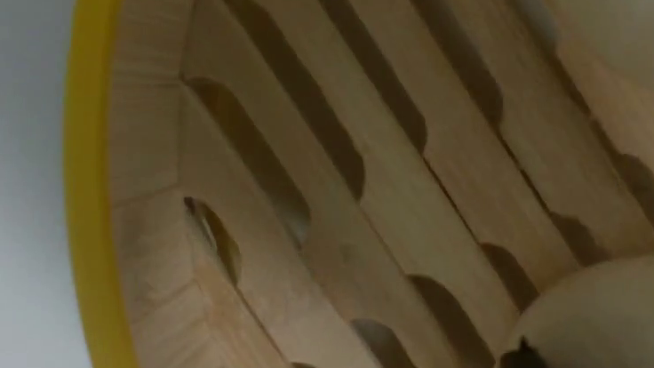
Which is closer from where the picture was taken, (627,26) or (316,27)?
(627,26)

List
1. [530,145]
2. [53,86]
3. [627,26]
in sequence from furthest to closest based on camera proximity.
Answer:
[53,86] → [530,145] → [627,26]

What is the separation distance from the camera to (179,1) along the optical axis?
0.433ft

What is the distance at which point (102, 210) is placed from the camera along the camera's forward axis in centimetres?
11.6

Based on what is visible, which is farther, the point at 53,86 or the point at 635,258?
the point at 53,86

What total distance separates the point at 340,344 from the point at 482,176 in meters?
0.039

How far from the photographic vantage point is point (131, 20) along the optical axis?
0.392 feet

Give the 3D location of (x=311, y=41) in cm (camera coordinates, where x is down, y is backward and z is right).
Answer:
(-2.5, -14.2, -0.3)

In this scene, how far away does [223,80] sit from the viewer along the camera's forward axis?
14.4cm

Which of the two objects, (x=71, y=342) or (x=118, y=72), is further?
(x=71, y=342)

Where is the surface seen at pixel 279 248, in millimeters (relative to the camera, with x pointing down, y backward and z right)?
(12, -145, -9)

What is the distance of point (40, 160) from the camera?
0.201 m

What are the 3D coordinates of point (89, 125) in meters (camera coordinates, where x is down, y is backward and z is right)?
(-0.008, -0.115, -0.033)

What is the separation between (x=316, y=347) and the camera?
14.5cm

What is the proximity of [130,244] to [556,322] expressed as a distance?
65 mm

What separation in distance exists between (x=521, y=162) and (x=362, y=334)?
0.135 feet

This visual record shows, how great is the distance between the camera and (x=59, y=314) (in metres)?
0.202

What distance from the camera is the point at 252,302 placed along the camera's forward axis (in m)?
0.146

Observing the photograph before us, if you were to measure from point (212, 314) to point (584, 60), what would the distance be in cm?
7.8

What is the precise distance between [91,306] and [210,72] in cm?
4.7

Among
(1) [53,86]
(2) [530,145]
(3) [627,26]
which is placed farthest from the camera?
(1) [53,86]

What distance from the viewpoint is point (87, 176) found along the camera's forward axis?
116 mm
